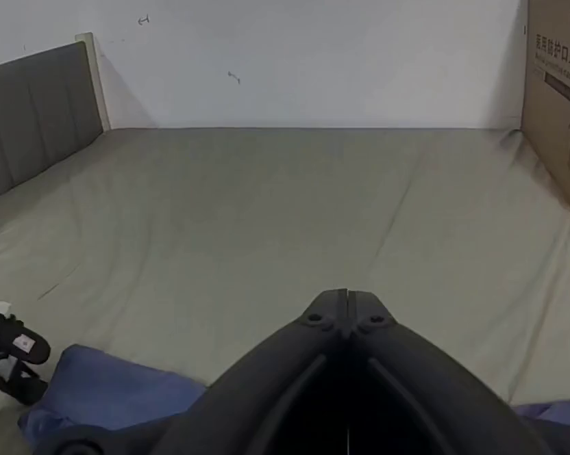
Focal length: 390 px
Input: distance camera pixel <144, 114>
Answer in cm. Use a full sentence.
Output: The estimated depth of pixel <144, 114> from the camera is 138.9 cm.
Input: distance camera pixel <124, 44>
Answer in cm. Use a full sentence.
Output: The estimated depth of pixel <124, 44> from the camera is 125.4 cm.
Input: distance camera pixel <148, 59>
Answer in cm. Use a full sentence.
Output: The estimated depth of pixel <148, 59> from the camera is 126.1 cm.
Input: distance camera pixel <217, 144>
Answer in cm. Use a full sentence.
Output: The estimated depth of pixel <217, 144> from the camera is 116.4 cm.
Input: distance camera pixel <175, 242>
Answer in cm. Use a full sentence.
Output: The estimated depth of pixel <175, 242> from the camera is 73.1 cm.
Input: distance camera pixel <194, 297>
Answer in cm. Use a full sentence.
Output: The estimated depth of pixel <194, 297> from the camera is 59.8 cm.
